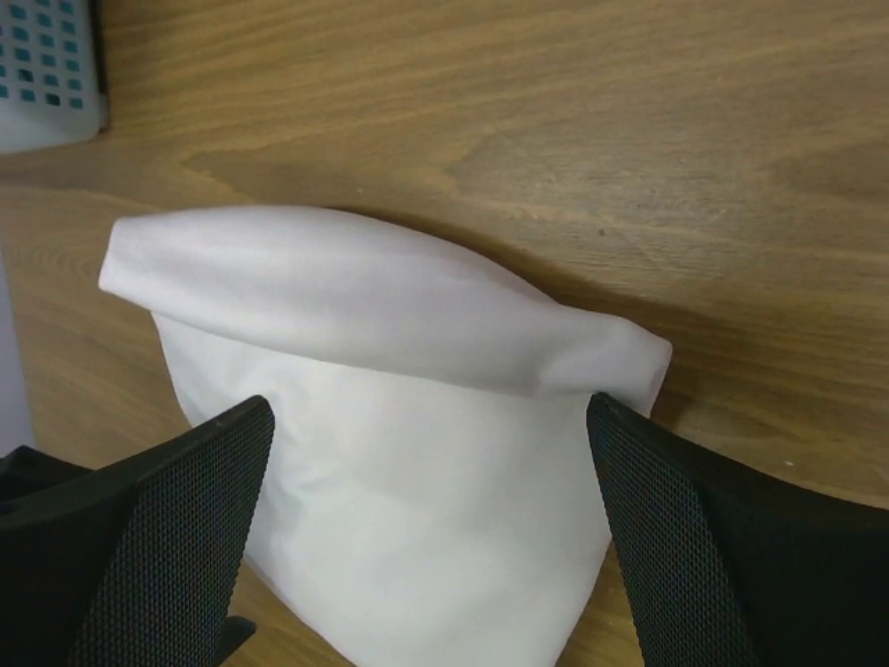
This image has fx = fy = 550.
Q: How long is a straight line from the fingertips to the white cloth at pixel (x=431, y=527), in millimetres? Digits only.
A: 76
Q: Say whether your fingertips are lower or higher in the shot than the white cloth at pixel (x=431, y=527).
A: higher
